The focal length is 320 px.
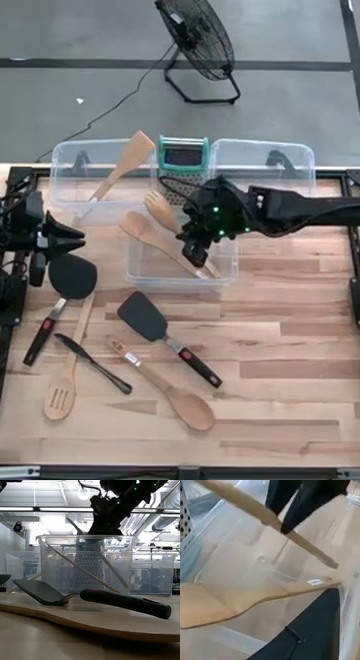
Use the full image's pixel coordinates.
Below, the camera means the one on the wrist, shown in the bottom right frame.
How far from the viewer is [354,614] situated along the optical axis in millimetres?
302

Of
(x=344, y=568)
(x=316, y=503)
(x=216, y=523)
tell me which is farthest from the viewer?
(x=344, y=568)

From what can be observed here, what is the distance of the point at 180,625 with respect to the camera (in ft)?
0.854

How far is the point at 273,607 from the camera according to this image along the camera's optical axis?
1.567 ft

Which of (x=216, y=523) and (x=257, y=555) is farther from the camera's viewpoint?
(x=257, y=555)

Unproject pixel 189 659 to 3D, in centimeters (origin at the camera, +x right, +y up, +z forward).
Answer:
(-9.4, -10.8, 41.7)

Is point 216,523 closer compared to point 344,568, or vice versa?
point 216,523

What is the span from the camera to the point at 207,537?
15.54 inches

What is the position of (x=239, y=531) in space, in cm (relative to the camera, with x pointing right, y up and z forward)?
(-5.0, 6.7, 57.6)

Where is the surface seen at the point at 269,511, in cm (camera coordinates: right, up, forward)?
(0.0, 5.6, 30.7)

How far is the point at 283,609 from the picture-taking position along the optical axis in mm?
477

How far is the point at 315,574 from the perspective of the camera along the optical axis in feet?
1.733

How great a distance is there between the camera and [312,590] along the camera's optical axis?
0.444 metres

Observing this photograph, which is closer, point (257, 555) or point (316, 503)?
point (316, 503)

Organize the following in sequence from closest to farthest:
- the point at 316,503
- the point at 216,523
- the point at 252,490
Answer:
the point at 316,503
the point at 216,523
the point at 252,490

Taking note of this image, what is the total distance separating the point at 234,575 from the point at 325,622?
0.436m

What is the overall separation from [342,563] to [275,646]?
496 mm

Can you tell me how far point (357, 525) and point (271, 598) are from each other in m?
0.331

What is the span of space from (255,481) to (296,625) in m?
0.407

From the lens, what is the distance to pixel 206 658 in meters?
0.397

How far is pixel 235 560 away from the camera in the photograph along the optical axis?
0.531 metres

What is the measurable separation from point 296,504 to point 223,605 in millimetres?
120
